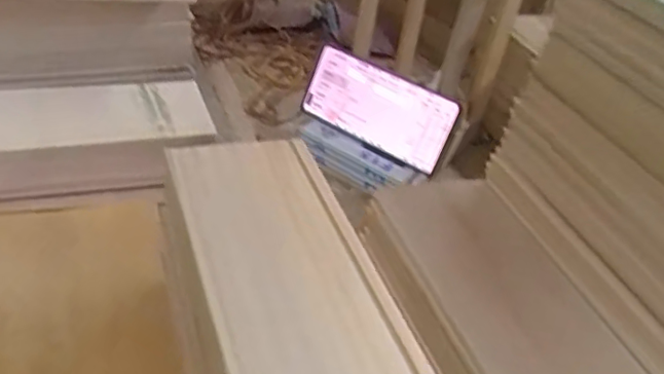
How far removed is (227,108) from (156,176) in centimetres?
20.4

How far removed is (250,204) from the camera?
37.3 cm

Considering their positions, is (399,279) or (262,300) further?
(399,279)

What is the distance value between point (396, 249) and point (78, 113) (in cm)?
33.7

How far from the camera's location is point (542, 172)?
0.435 metres

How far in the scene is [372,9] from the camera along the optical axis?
0.755 m

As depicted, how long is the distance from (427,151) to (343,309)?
310 millimetres

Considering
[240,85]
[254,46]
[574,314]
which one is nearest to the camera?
[574,314]

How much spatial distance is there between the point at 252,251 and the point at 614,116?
0.224 meters

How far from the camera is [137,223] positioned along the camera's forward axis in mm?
517

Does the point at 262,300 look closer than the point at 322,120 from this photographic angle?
Yes

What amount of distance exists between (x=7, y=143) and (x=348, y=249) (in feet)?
1.163

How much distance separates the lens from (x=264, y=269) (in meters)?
0.331

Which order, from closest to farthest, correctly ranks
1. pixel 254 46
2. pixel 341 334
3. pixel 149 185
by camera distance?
pixel 341 334, pixel 149 185, pixel 254 46

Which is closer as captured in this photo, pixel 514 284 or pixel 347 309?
pixel 347 309

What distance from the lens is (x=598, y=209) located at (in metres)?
0.389

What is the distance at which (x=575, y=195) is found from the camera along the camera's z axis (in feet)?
1.337

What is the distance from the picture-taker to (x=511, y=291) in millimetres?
388

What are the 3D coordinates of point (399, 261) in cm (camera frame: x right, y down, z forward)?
(4.6, 5.1, 42.1)

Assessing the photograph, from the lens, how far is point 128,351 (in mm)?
407

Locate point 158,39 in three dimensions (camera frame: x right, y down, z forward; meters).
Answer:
(-0.183, -0.156, 0.653)

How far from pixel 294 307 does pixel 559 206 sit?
0.209m

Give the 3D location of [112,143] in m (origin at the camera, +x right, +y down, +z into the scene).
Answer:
(-0.196, -0.039, 0.552)
